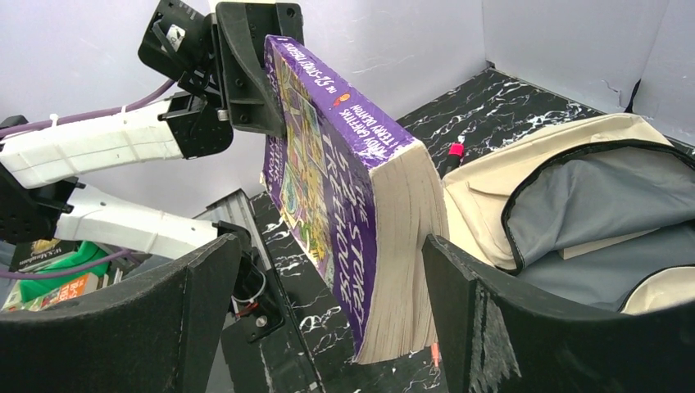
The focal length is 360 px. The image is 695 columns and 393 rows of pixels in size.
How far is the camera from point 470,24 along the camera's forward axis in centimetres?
89.3

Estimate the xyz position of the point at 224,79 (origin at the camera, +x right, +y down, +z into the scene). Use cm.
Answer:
(-10.5, -10.2, 29.9)

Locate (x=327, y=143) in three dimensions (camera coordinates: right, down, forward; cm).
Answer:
(-1.0, -2.7, 16.9)

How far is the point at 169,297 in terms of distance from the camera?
0.291 ft

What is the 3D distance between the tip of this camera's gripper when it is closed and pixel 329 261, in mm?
73

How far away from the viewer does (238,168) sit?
2.774 ft

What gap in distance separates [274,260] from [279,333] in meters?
0.154

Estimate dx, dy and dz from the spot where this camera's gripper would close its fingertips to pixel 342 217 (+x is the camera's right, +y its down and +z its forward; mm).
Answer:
(5, -9, 28)

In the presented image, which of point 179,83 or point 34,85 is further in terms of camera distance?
point 34,85

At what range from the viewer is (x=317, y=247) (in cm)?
24.0

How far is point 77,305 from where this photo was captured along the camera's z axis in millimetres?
73

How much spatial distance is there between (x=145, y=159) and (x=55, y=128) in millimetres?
95

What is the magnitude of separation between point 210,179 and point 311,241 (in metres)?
0.660

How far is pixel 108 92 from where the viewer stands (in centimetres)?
64.5

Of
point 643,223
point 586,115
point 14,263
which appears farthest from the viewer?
point 14,263

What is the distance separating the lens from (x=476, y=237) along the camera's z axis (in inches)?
21.56

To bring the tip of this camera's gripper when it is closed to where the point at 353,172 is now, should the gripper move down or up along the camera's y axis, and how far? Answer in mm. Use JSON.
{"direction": "up", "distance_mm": 29}

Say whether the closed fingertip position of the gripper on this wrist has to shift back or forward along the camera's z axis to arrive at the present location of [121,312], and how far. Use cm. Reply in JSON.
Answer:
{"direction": "back", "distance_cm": 7.9}

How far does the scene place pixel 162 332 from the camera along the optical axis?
8.5cm

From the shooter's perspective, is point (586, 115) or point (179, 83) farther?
point (586, 115)

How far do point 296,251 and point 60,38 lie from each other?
0.532m

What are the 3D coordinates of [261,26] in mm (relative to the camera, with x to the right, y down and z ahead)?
(-72, -145, 295)

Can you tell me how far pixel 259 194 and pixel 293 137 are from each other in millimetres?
636

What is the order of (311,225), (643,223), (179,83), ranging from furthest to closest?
(643,223)
(179,83)
(311,225)

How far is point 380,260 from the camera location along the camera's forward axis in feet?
0.473

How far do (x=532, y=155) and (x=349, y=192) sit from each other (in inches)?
21.20

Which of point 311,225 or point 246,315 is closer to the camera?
point 311,225
